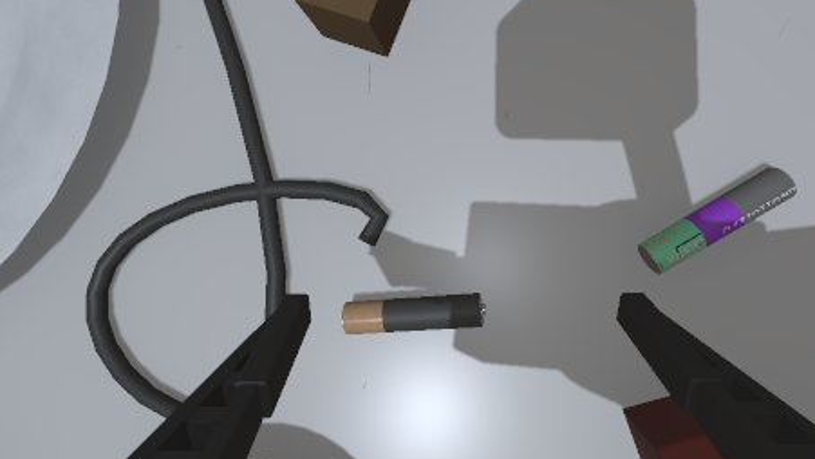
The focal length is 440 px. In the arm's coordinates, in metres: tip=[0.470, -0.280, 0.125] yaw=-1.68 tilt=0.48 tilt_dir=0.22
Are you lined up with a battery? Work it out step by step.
Battery: at (412, 313)
Going straight down, the gripper lands at: (472, 295)
Offset right in the image ≈ -0.018 m
Offset up in the image ≈ -0.006 m
Image right, in the arm's axes = (cos(yaw), sin(yaw)) = (cos(-1.68), sin(-1.68)) = (-0.109, -0.994)
Image up, in the arm's axes = (-sin(yaw), cos(yaw)) = (0.994, -0.109)
Move = offset right × image right + offset up × image up = -0.018 × (-0.109, -0.994) + (-0.006) × (0.994, -0.109) = (-0.004, 0.019) m
New position = tip + move = (0.470, -0.280) + (-0.004, 0.019) = (0.466, -0.261) m
Distance to move = √((-0.004)² + 0.019²) = 0.019 m
Lined up (within 0.02 m)? 0.019 < 0.02, so yes
